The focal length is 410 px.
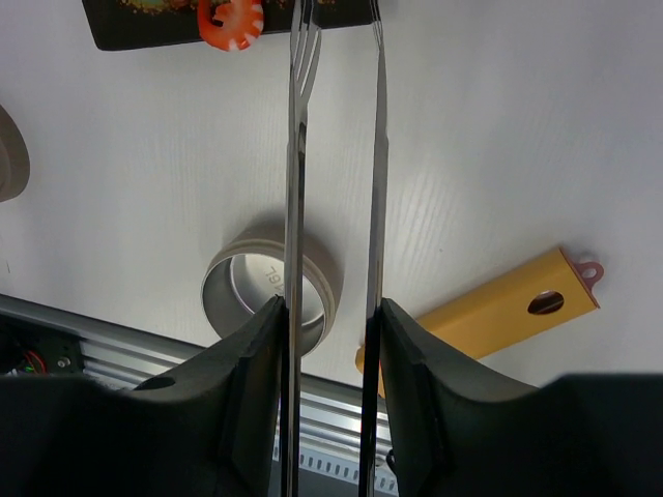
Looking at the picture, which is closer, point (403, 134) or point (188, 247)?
point (403, 134)

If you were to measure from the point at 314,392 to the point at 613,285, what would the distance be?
0.985 ft

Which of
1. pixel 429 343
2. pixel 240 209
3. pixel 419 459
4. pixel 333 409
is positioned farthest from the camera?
pixel 333 409

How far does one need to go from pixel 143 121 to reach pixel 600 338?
428 mm

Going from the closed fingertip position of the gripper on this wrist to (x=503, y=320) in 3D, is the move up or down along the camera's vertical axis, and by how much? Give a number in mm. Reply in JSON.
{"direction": "down", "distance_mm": 34}

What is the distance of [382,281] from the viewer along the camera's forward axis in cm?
35.3

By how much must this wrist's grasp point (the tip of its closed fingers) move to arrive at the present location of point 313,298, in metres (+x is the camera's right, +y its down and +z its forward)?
(-0.019, 0.023, 0.225)

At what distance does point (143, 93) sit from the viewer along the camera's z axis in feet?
1.086

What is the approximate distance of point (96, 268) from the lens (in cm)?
42.8

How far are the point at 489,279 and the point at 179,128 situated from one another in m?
0.287

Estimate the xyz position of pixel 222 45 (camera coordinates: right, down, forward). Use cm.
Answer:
(-7.5, -13.7, 26.5)

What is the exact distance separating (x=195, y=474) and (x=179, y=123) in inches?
12.89

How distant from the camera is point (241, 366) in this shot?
0.085 m

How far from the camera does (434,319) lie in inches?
13.75

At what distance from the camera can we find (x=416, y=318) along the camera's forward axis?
367 mm

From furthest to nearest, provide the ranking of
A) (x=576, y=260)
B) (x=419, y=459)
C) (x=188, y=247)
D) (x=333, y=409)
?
(x=333, y=409), (x=188, y=247), (x=576, y=260), (x=419, y=459)

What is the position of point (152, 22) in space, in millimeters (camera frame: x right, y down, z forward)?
(-130, -164, 284)

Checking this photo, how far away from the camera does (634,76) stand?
25.5cm

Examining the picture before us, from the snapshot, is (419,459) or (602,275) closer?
(419,459)

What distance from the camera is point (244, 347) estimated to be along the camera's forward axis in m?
0.095

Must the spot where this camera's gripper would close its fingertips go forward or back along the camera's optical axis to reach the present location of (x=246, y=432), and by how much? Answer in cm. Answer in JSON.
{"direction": "back", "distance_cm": 6.6}

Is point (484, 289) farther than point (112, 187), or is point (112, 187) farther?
point (112, 187)

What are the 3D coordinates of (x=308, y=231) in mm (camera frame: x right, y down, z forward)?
(-24, -19, 354)

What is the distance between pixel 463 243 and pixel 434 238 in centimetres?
2.3

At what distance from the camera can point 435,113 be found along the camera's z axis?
0.290m

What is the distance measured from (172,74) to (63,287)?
0.286 meters

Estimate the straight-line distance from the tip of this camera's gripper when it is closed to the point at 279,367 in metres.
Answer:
0.031
